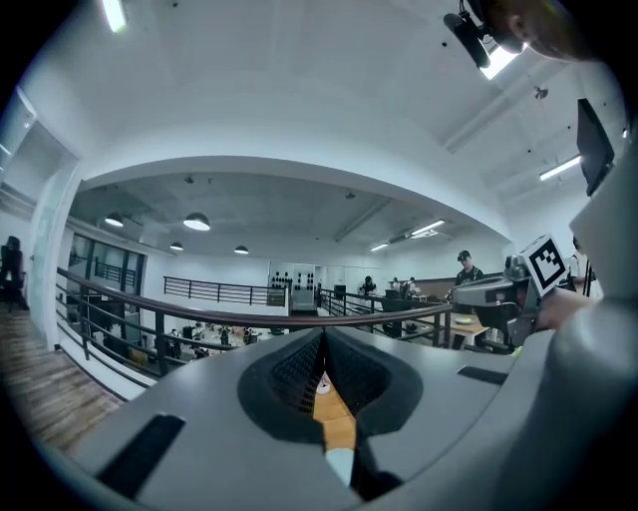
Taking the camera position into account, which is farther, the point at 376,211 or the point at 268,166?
the point at 376,211

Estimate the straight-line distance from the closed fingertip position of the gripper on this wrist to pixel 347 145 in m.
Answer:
1.543

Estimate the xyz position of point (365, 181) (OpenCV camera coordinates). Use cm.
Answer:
(39.1, -64.4, 121.8)

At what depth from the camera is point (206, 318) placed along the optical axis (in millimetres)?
775

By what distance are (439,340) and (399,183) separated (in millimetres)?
1747

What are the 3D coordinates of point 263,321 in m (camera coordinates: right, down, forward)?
(-0.356, 0.422, 0.864)

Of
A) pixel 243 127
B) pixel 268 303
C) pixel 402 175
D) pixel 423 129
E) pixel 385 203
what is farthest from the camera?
pixel 268 303

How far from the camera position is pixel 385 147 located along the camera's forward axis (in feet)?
4.402

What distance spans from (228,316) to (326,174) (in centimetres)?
127.7

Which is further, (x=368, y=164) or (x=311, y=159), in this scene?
(x=368, y=164)

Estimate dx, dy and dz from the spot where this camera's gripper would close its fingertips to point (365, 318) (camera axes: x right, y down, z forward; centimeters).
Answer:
(31.6, 41.5, 91.3)

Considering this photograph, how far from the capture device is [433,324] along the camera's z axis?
1.381m

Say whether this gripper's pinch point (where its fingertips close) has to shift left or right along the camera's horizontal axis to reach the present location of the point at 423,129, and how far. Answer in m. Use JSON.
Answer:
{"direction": "right", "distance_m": 1.618}

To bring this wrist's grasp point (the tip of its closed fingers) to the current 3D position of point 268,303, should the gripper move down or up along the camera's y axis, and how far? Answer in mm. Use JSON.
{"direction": "down", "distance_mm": 2074}

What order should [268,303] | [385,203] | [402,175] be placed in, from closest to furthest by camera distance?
[402,175], [385,203], [268,303]

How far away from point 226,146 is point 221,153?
3.26 inches

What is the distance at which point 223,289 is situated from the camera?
5.568m

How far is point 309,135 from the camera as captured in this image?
44.26 inches

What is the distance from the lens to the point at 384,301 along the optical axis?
2.417 metres

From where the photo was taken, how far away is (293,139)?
1076mm

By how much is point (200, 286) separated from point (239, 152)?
21.517 ft

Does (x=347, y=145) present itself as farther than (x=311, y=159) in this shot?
Yes

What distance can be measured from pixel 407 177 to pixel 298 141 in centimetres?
110.1

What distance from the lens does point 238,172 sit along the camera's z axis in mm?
1107

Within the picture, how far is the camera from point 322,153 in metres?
1.109

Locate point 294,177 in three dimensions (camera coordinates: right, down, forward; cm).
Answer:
(-22.6, -66.8, 120.8)

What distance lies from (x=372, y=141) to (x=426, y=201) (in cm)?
86.0
